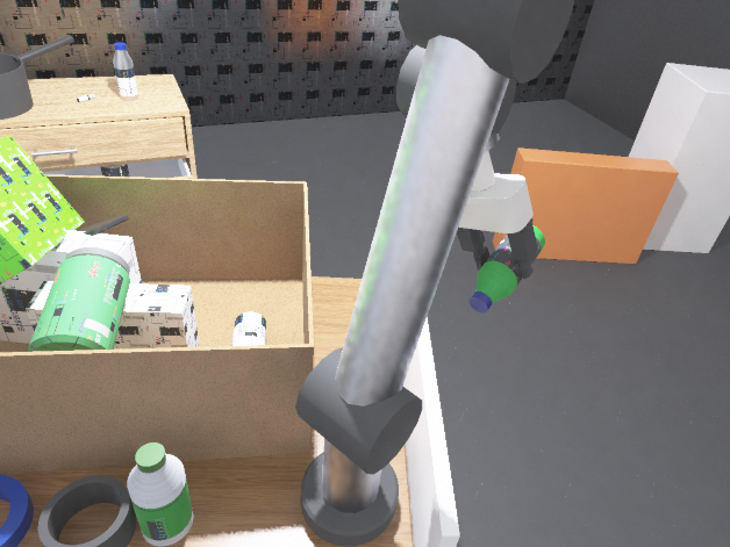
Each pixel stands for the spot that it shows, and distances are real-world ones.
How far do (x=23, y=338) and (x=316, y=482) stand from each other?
544 millimetres

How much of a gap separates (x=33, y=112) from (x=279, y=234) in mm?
986

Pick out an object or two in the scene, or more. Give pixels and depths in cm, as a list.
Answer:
- bottle (499, 274): 76.7 cm

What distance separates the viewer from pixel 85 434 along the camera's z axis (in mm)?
729

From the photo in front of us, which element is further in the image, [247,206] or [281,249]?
[281,249]

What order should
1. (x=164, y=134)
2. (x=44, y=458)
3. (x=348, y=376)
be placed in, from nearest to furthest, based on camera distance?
(x=348, y=376) < (x=44, y=458) < (x=164, y=134)

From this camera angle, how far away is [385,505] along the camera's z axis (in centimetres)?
71.7

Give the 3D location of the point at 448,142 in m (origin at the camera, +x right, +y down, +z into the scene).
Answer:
(0.069, -0.110, 0.452)

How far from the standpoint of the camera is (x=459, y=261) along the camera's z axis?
93.18 inches

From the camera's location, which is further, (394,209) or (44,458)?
(44,458)

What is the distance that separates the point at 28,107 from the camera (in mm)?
1563

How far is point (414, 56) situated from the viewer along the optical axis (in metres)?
0.630

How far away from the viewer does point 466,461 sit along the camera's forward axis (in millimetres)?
1603

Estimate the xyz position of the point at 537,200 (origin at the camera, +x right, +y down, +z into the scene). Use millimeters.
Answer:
(719, -305, 2239)

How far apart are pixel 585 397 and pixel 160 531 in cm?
151.5

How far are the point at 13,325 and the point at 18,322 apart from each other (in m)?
0.013

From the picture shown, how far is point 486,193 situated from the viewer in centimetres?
70.2

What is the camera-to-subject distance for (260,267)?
1085mm
